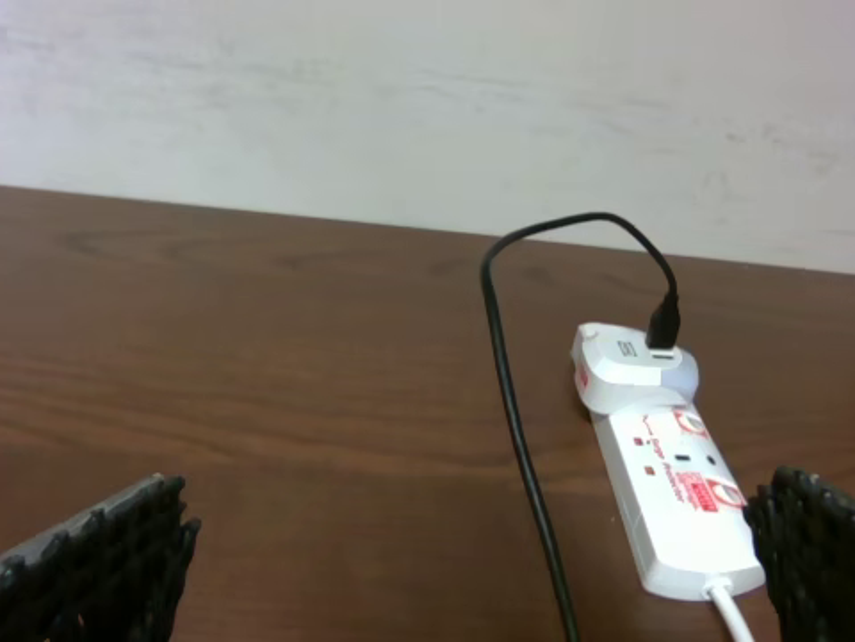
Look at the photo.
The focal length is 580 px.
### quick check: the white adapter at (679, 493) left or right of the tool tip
Right.

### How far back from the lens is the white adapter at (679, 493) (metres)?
0.302 m.

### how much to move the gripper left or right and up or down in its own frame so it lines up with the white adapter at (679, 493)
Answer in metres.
0.115 m to the right, 0.138 m down.

